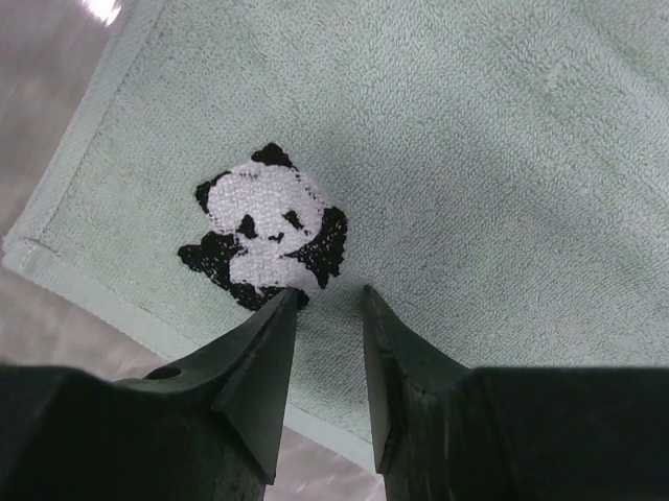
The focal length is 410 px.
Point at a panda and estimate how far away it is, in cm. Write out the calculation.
Pixel: (275, 239)
Edge pixels: (209, 180), (315, 292)
Apparent size = √((315 − 209)² + (292 − 180)²) = 154 px
Real size ≈ 5.4 cm
Depth = focal length × real size ÷ apparent size = 410 × 5.4 ÷ 154 = 14.4 cm
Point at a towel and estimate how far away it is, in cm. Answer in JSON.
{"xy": [486, 138], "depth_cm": 12.6}
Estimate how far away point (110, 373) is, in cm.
17.4
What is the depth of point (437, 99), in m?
0.12
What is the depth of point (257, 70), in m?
0.12
